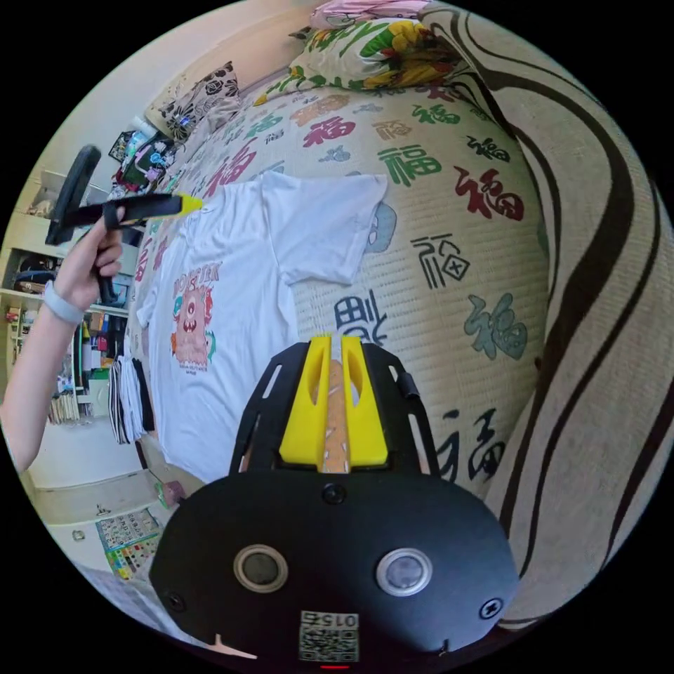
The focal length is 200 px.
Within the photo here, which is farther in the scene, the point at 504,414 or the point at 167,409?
the point at 167,409

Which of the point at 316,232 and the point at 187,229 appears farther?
the point at 187,229

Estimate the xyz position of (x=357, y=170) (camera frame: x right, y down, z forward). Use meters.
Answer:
(0.034, -0.299, 0.266)

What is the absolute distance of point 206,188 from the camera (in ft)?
1.444

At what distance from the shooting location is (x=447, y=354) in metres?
0.215

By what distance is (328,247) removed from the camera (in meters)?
0.269

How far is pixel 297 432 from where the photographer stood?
0.214ft

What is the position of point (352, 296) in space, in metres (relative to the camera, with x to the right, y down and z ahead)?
(0.018, -0.059, 0.254)

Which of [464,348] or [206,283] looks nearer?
[464,348]

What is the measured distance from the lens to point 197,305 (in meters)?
0.365

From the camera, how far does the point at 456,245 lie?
0.716ft

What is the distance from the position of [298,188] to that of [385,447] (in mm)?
412

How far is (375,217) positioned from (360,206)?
0.108 feet

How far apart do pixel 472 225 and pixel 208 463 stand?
2.286 feet

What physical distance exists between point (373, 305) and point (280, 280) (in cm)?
15.2

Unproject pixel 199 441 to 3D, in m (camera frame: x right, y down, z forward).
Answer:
(-0.333, 0.240, 0.367)

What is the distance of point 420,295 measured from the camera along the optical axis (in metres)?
0.229

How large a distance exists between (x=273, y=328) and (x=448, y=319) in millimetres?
245

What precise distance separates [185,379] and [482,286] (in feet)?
1.960

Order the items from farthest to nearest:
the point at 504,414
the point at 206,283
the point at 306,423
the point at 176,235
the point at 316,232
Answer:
the point at 176,235, the point at 206,283, the point at 316,232, the point at 504,414, the point at 306,423

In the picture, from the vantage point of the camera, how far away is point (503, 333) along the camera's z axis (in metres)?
0.195

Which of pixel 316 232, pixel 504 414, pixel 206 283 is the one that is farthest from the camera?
pixel 206 283

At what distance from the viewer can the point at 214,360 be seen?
13.28 inches
